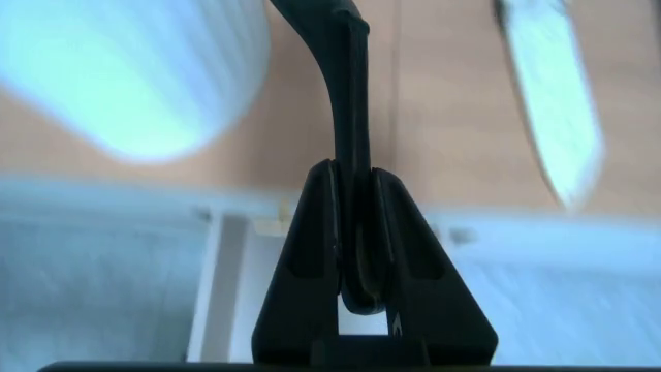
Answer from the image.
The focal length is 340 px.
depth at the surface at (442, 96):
10.2 inches.
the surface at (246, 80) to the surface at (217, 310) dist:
15.3 inches.
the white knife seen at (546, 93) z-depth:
10.0 inches.
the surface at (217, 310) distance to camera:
20.0 inches.
